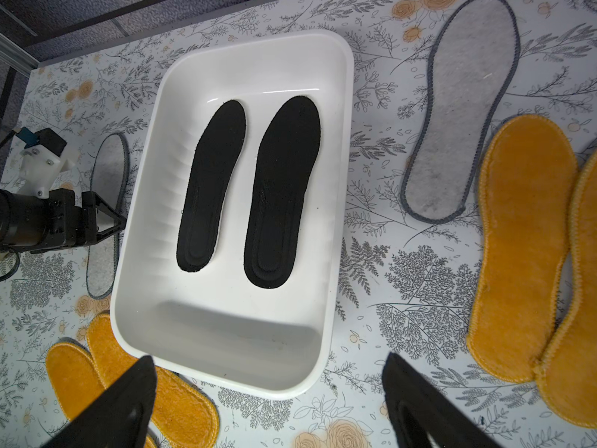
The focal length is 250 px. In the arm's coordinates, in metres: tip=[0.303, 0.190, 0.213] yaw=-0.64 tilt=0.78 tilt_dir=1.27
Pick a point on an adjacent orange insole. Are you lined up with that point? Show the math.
Adjacent orange insole: at (528, 174)
Where the gripper would land, going straight down: (323, 323)
Gap right in the image ~ 0.202 m
Gap up in the image ~ 0.133 m
Image right, in the arm's axes = (cos(yaw), sin(yaw)) = (cos(-0.64), sin(-0.64)) = (0.802, -0.597)
Image up, in the arm's axes = (-sin(yaw), cos(yaw)) = (0.597, 0.802)
Move = gap right * image right + gap up * image up = 0.202 * (0.802, -0.597) + 0.133 * (0.597, 0.802) = (0.241, -0.014) m
New position = tip + move = (0.303, 0.190) + (0.241, -0.014) = (0.544, 0.176) m
Length of the move = sqrt(0.241**2 + (-0.014)**2) = 0.241 m
Lined up (within 0.02 m)? 0.241 >= 0.02, so no
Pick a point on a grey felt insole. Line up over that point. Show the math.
Grey felt insole: at (476, 49)
Where the gripper would land, going straight down: (323, 323)
Gap right in the image ~ 0.186 m
Gap up in the image ~ 0.279 m
Image right, in the arm's axes = (cos(yaw), sin(yaw)) = (cos(-0.64), sin(-0.64)) = (0.802, -0.597)
Image up, in the arm's axes = (-sin(yaw), cos(yaw)) = (0.597, 0.802)
Move = gap right * image right + gap up * image up = 0.186 * (0.802, -0.597) + 0.279 * (0.597, 0.802) = (0.316, 0.113) m
New position = tip + move = (0.303, 0.190) + (0.316, 0.113) = (0.619, 0.303) m
Length of the move = sqrt(0.316**2 + 0.113**2) = 0.336 m
Lined up to begin with (within 0.02 m)? 0.336 >= 0.02, so no
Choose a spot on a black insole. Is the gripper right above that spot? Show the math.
Black insole: at (291, 137)
Where the gripper would land, going straight down: (323, 323)
Gap right in the image ~ -0.026 m
Gap up in the image ~ 0.211 m
Image right, in the arm's axes = (cos(yaw), sin(yaw)) = (cos(-0.64), sin(-0.64)) = (0.802, -0.597)
Image up, in the arm's axes = (-sin(yaw), cos(yaw)) = (0.597, 0.802)
Move = gap right * image right + gap up * image up = -0.026 * (0.802, -0.597) + 0.211 * (0.597, 0.802) = (0.105, 0.185) m
New position = tip + move = (0.303, 0.190) + (0.105, 0.185) = (0.408, 0.375) m
Length of the move = sqrt(0.105**2 + 0.185**2) = 0.213 m
Lined up (within 0.02 m)? 0.213 >= 0.02, so no
